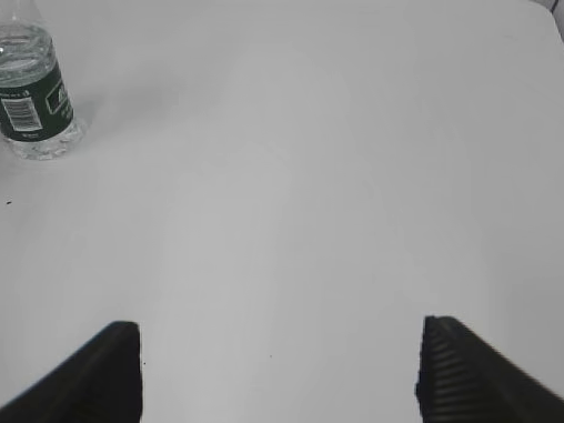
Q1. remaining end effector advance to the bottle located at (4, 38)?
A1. 30.2 cm

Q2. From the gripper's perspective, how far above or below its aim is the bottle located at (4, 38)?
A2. Up: 4.8 cm

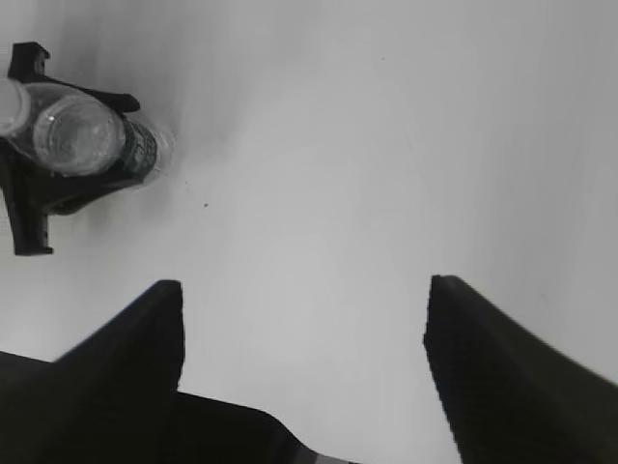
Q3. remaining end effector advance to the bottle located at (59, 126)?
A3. 19.1 cm

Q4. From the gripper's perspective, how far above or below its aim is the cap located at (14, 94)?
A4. Up: 2.6 cm

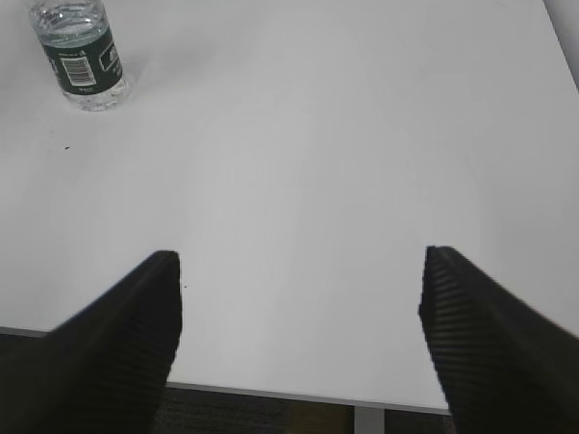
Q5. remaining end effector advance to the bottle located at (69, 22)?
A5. 30.5 cm

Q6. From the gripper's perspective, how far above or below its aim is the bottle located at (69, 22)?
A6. Up: 3.4 cm

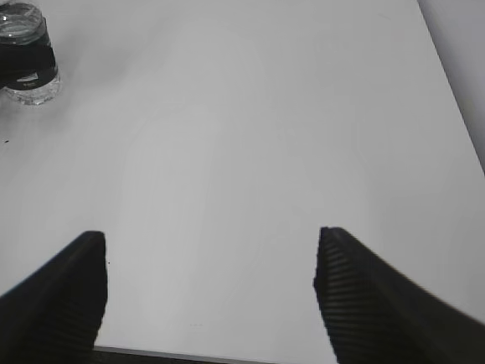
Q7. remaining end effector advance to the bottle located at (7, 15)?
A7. 30.5 cm

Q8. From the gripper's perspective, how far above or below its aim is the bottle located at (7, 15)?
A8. Up: 4.9 cm

